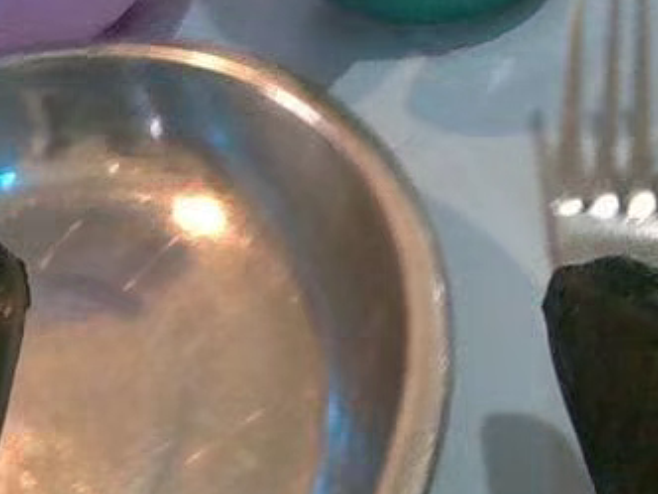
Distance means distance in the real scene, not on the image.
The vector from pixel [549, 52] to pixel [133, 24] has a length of 11.9 centimeters.
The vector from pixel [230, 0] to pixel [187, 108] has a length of 8.6 centimeters.
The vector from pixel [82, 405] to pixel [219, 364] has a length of 2.6 centimeters.
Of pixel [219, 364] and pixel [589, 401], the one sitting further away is pixel [219, 364].
